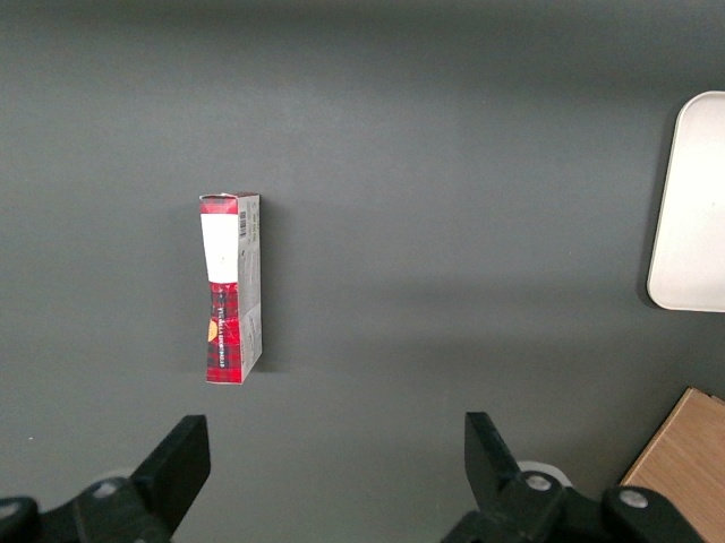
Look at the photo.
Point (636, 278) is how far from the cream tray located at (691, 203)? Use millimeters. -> 107 mm
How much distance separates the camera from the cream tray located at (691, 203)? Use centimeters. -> 51.8 cm
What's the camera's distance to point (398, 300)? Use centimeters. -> 54.2 cm
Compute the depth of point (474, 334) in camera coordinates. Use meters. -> 0.552 m
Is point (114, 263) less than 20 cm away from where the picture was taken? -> nope
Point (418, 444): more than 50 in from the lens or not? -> nope
